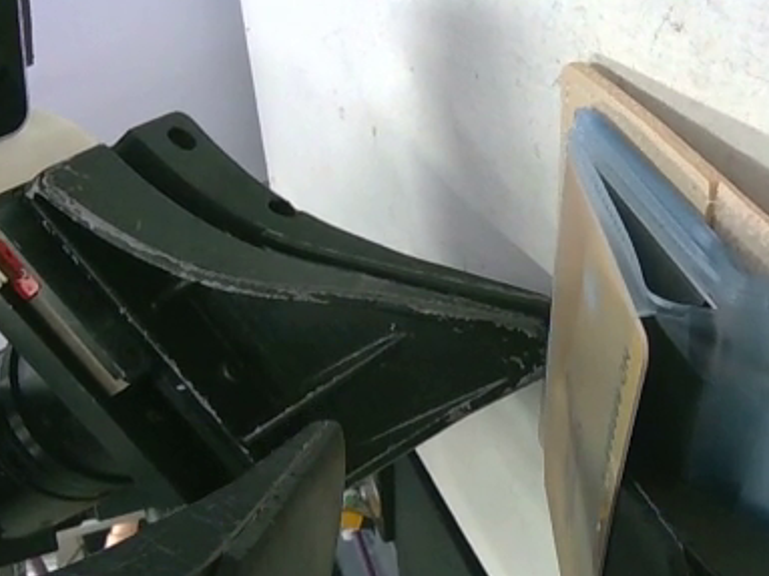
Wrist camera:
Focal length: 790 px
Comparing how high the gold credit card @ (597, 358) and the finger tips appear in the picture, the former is higher.
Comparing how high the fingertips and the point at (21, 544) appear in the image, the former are higher.
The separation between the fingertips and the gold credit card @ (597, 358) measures 1.3 in.
